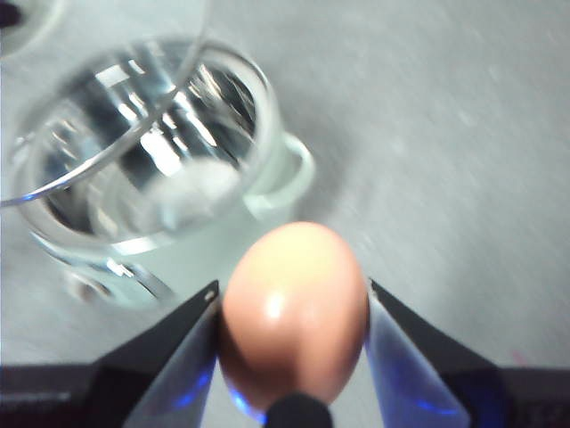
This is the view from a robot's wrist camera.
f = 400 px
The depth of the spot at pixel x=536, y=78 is 49.8 cm.
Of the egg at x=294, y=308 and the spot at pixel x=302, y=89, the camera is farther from the spot at pixel x=302, y=89.
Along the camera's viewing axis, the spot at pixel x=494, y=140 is 45.9 cm out.
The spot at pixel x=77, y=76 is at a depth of 39.6 cm.
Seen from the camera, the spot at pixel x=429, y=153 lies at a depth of 46.3 cm.
